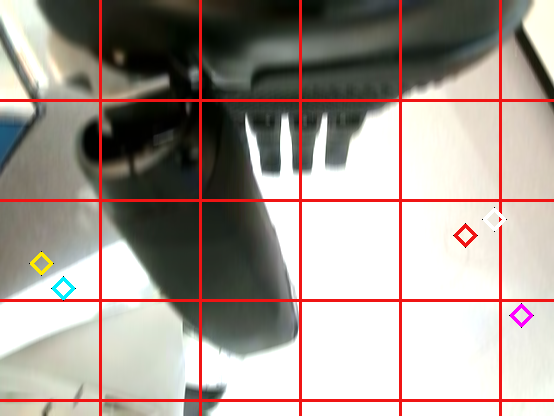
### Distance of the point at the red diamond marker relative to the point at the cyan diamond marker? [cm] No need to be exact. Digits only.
102

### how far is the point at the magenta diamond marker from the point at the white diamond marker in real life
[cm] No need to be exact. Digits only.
29

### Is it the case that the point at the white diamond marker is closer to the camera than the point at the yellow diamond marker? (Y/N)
N

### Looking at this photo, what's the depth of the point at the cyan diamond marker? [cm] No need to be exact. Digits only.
58

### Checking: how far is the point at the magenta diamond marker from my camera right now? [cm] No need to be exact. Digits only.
75

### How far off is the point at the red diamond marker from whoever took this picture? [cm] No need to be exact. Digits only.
74

